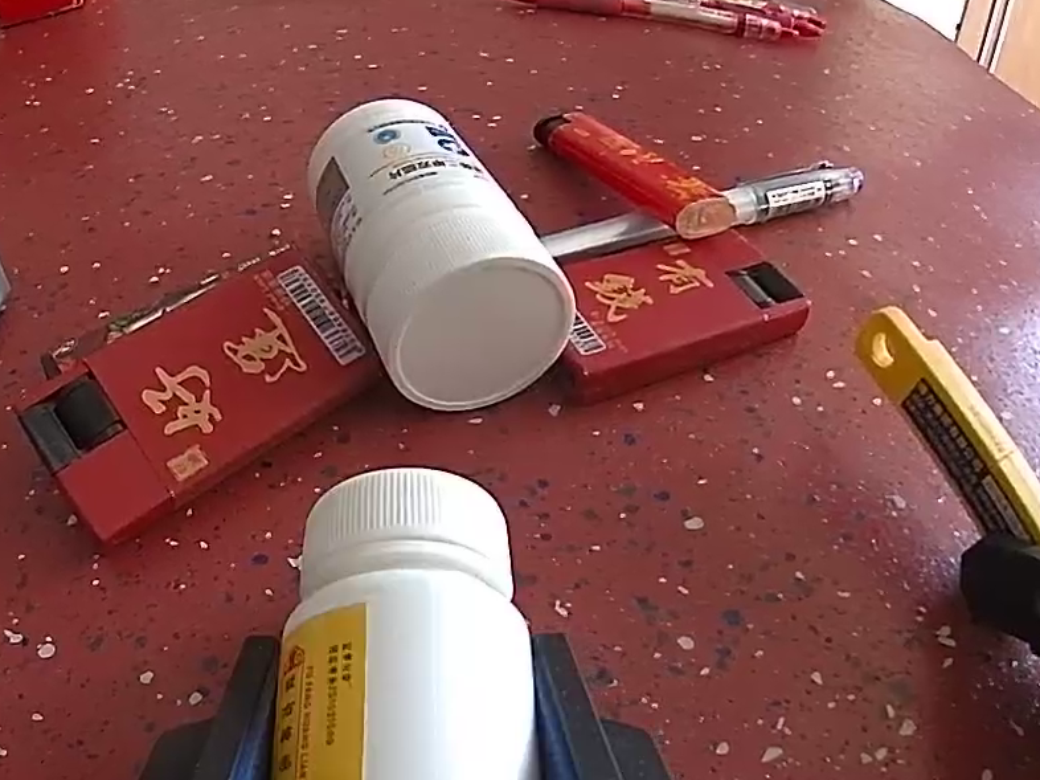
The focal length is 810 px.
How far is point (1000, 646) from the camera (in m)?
0.125
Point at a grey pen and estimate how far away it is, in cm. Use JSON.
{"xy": [794, 195], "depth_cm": 20.8}
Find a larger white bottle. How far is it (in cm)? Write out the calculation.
Position in the image: (437, 248)
Opposite edges: (348, 294), (518, 210)
Size in pixels = √((518 - 348)² + (294 - 210)²) = 190 px
Real size ≈ 3.6 cm
Distance = focal length × real size / size in pixels = 810 × 3.6 / 190 = 15.3 cm
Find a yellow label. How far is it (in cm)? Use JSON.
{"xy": [322, 746], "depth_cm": 8.9}
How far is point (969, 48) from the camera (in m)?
1.343
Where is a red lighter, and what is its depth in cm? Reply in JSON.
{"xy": [635, 168], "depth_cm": 19.7}
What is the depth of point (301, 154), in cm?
23.7
